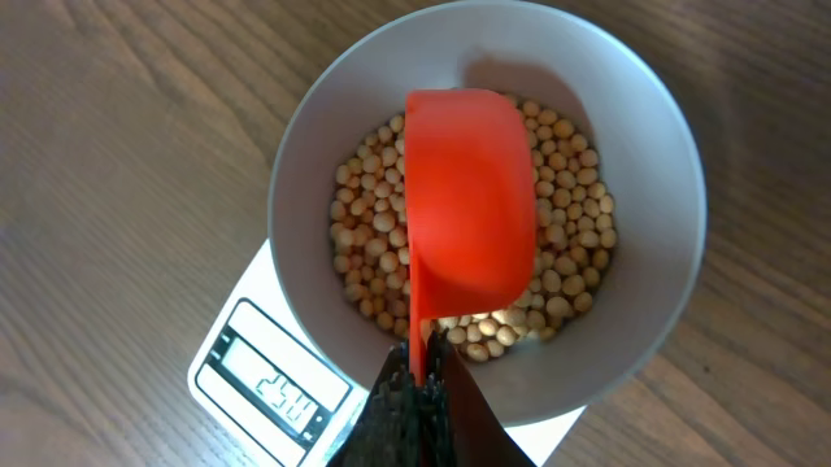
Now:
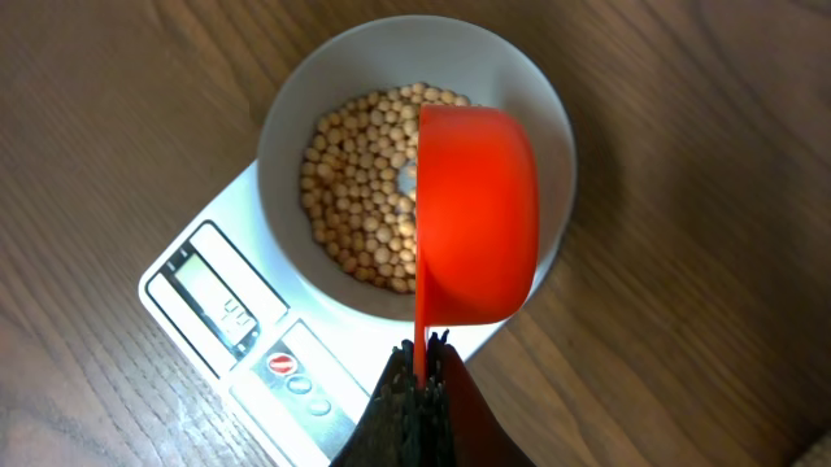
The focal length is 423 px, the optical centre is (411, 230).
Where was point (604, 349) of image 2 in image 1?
[755, 372]
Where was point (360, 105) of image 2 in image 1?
[381, 137]
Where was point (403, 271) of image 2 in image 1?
[478, 334]
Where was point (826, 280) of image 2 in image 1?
out of view
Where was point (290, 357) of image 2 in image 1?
hidden
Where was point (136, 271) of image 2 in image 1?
[185, 361]
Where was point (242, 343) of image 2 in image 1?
[307, 430]
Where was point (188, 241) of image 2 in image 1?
[228, 325]
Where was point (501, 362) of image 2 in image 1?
[621, 407]
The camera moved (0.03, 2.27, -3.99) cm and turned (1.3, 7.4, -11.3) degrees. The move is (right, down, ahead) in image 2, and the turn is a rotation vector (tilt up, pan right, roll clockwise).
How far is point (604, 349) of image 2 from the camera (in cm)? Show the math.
Same point in image 1: (755, 372)
Lens distortion: small
Without the rotation = (755, 372) rotated by (-1.3, -7.4, 11.3) degrees = (644, 425)
Disparity in y = 425 − 349 = 76 px
Pixels from centre = 425 − 230 = 195 px
Depth = (focal length × move down − pixels from centre × move ahead) ÷ disparity = (423 × 2.27 − 195 × (-3.99)) ÷ 76 = (960.21 − (-778.05)) ÷ 76 = 1738.26 ÷ 76 = 22.9 cm
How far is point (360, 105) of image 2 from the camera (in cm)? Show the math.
Same point in image 1: (381, 137)
Lens distortion: small
Without the rotation = (381, 137) rotated by (-1.3, -7.4, 11.3) degrees = (344, 136)
Disparity in y = 136 − 105 = 31 px
Pixels from centre = 136 − 230 = -94 px
Depth = (focal length × move down − pixels from centre × move ahead) ÷ disparity = (423 × 2.27 − (-94) × (-3.99)) ÷ 31 = (960.21 − 375.06) ÷ 31 = 585.15 ÷ 31 = 18.9 cm
